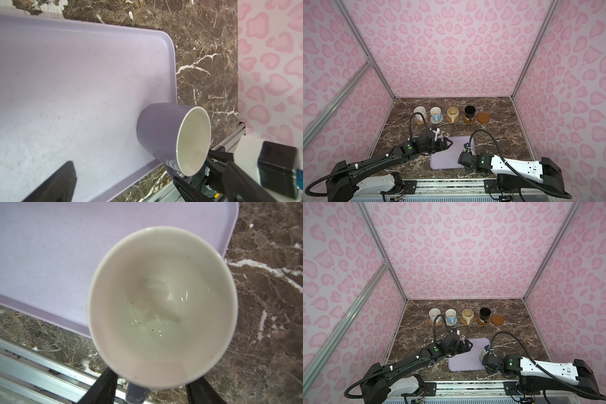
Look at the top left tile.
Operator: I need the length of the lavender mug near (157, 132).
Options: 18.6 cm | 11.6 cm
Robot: 11.6 cm
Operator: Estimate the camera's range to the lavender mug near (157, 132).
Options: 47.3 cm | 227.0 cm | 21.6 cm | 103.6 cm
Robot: 21.6 cm
